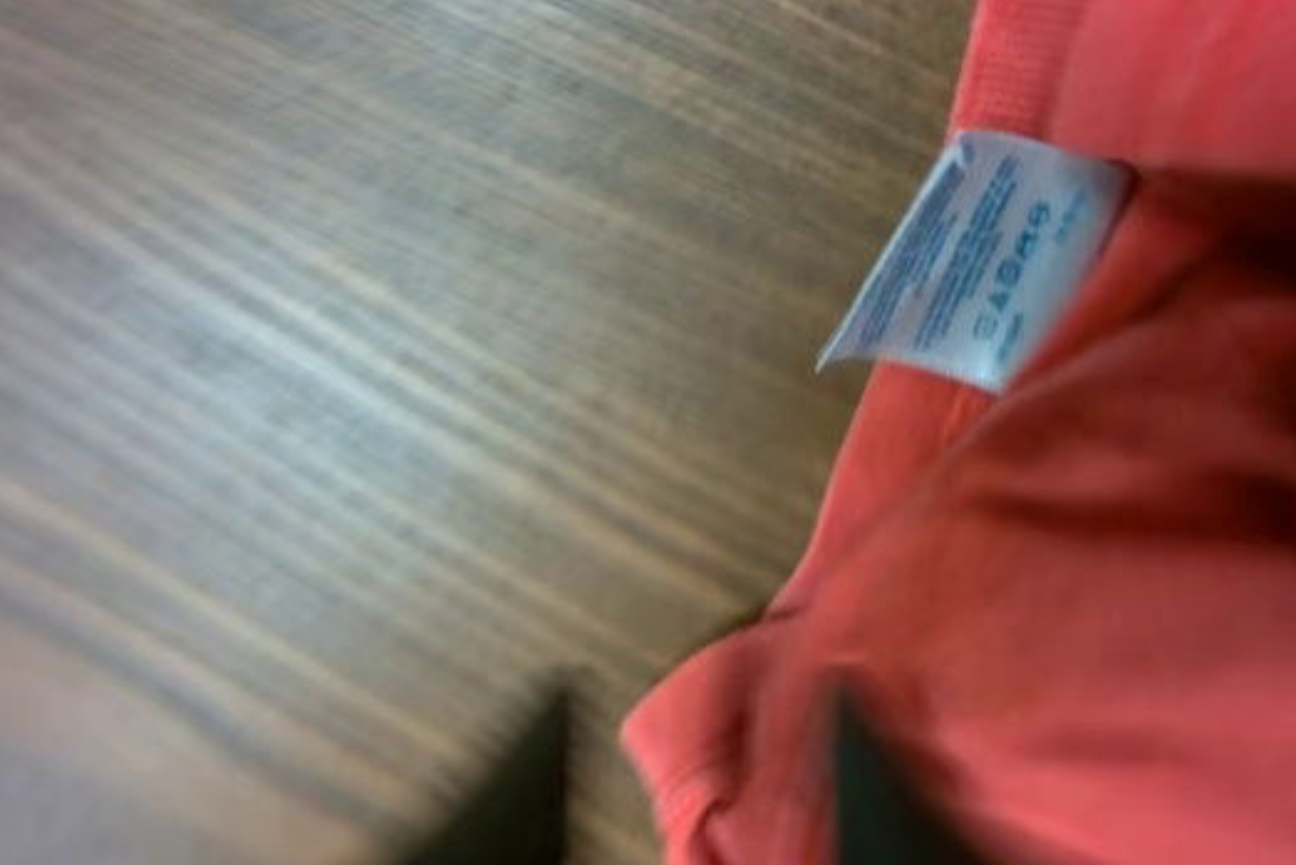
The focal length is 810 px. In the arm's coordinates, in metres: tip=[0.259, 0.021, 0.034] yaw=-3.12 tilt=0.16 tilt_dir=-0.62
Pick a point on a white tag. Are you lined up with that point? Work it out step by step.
White tag: at (999, 234)
Spot straight below the gripper: (736, 519)
Gap right in the picture ≈ 0.036 m
Gap up in the picture ≈ 0.050 m
Picture right, in the arm's axes = (cos(yaw), sin(yaw)) = (cos(-3.12), sin(-3.12)) = (-1.000, -0.022)
Picture up, in the arm's axes = (-sin(yaw), cos(yaw)) = (0.022, -1.000)
Move = gap right × picture right + gap up × picture up = 0.036 × (-1.000, -0.022) + 0.050 × (0.022, -1.000) = (-0.035, -0.051) m
New position = tip + move = (0.259, 0.021) + (-0.035, -0.051) = (0.224, -0.030) m
Length of the move = √((-0.035)² + (-0.051)²) = 0.062 m
Lined up (within 0.02 m)? 0.062 ≥ 0.02, so no
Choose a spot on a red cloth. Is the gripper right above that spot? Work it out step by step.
Red cloth: at (1138, 593)
Spot straight below the gripper: (736, 519)
Gap right in the picture ≈ 0.060 m
Gap up in the picture ≈ 0.001 m
Picture right, in the arm's axes = (cos(yaw), sin(yaw)) = (cos(-3.12), sin(-3.12)) = (-1.000, -0.022)
Picture up, in the arm's axes = (-sin(yaw), cos(yaw)) = (0.022, -1.000)
Move = gap right × picture right + gap up × picture up = 0.060 × (-1.000, -0.022) + 0.001 × (0.022, -1.000) = (-0.060, -0.002) m
New position = tip + move = (0.259, 0.021) + (-0.060, -0.002) = (0.199, 0.019) m
Length of the move = √((-0.060)² + (-0.002)²) = 0.060 m
Lined up (within 0.02 m)? 0.060 ≥ 0.02, so no
